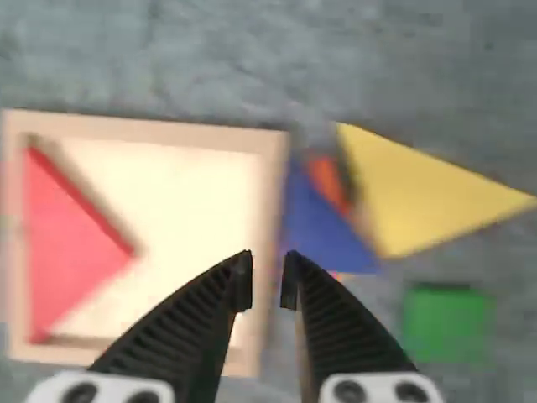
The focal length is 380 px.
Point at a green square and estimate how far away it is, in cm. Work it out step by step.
Location: (445, 323)
Edges: (402, 321), (490, 326)
Size in the image = √((490 − 402)² + (326 − 321)²) = 88 px
Actual size ≈ 4.5 cm
Distance = focal length × actual size ÷ size in the image = 380 × 4.5 ÷ 88 = 19.4 cm
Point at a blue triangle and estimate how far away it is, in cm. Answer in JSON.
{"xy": [323, 231], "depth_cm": 18.1}
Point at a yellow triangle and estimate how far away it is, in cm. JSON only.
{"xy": [411, 196], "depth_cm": 17.8}
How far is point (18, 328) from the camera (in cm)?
19.5
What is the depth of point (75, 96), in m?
0.17
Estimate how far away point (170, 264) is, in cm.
18.9
